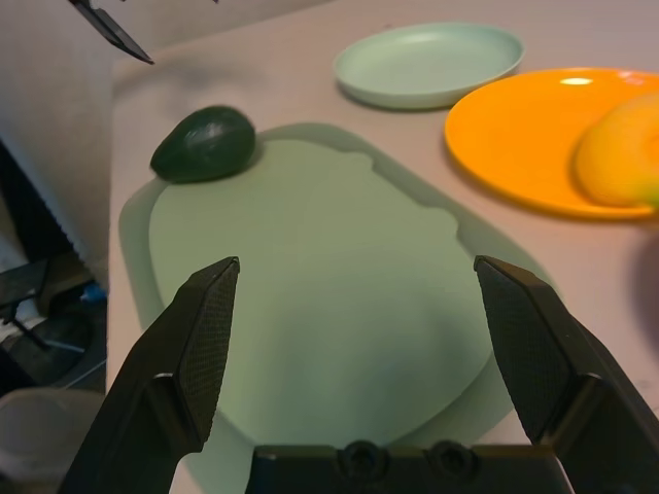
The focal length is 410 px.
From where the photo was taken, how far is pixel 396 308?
223 mm

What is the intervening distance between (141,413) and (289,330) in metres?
0.154

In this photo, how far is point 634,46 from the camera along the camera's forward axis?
0.387m

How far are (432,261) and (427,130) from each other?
0.159 meters

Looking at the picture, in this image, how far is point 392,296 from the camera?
0.230 m

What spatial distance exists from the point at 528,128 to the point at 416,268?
170mm

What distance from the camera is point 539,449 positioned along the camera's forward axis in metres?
0.062

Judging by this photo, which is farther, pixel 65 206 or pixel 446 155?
pixel 65 206

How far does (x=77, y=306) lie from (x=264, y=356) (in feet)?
4.192

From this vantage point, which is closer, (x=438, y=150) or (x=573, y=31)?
(x=438, y=150)

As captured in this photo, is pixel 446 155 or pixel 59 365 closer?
pixel 446 155

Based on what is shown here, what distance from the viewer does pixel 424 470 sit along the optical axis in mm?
60

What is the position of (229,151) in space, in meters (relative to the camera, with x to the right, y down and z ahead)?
(-0.076, -0.077, 0.328)

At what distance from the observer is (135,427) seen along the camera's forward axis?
71 millimetres

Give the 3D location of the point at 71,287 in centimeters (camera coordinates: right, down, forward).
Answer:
(-75.6, 12.4, 120.9)

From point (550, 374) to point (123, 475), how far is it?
8.2 centimetres

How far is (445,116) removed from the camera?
14.40 inches

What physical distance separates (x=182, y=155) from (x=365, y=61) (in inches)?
9.99

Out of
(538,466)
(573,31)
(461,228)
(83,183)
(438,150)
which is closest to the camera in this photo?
(538,466)

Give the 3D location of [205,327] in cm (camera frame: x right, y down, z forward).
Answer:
(-2.8, 1.9, 9.5)

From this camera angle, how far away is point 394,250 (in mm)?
255

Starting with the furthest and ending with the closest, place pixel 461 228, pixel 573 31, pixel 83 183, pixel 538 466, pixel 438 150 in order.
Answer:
pixel 83 183, pixel 573 31, pixel 438 150, pixel 461 228, pixel 538 466

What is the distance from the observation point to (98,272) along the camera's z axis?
1.231m
